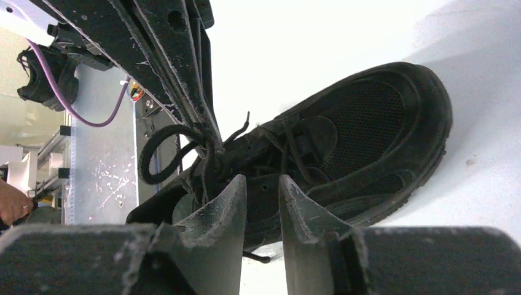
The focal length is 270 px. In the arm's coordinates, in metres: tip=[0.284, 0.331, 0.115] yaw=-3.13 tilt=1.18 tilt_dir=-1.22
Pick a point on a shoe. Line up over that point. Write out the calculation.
Shoe: pixel (355, 142)
Where the gripper would land: (339, 184)
Error right in the image: about 0.040 m
Error up in the image: about 0.022 m
Image right, in the arm's axes = (cos(yaw), sin(yaw)) = (cos(-3.13), sin(-3.13)) = (-1.000, -0.012)
Image up, in the arm's axes = (-sin(yaw), cos(yaw)) = (0.012, -1.000)
Move = error right * image right + error up * image up = 0.040 * (-1.000, -0.012) + 0.022 * (0.012, -1.000) = (-0.040, -0.022) m
New position = tip + move = (0.284, 0.331) + (-0.040, -0.022) = (0.244, 0.309) m
Distance to move = sqrt((-0.040)^2 + (-0.022)^2) = 0.046 m
Lined up already (within 0.02 m)? 0.046 >= 0.02, so no
